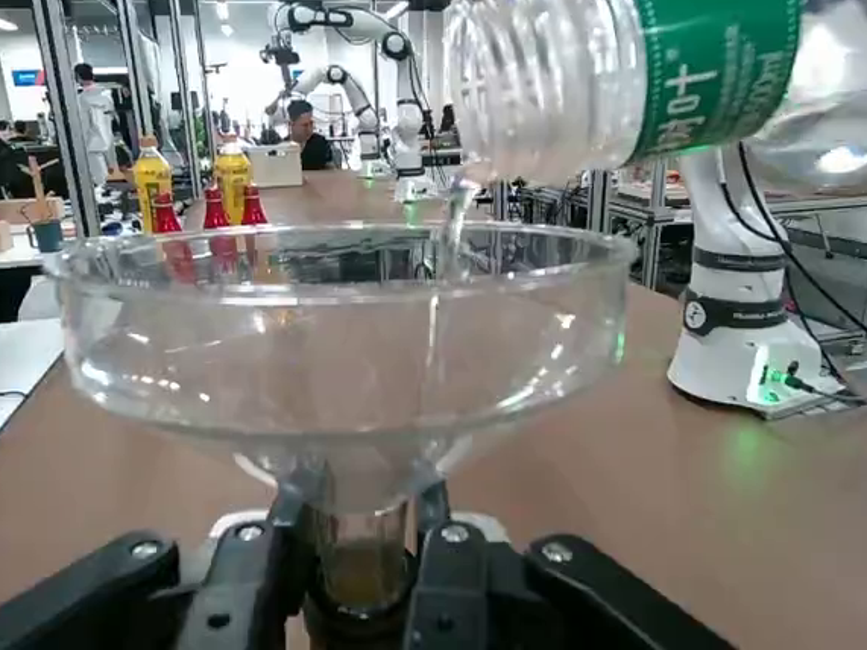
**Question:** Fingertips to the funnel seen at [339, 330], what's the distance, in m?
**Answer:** 0.082 m.

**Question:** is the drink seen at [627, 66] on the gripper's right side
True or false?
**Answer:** True.

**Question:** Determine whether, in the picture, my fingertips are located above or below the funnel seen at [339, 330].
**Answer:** Below.

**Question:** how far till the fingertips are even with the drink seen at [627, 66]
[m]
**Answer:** 0.031 m.

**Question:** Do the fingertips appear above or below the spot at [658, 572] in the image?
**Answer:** Above.

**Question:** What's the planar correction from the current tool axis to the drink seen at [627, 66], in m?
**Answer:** Right: 0.074 m, up: 0.114 m.

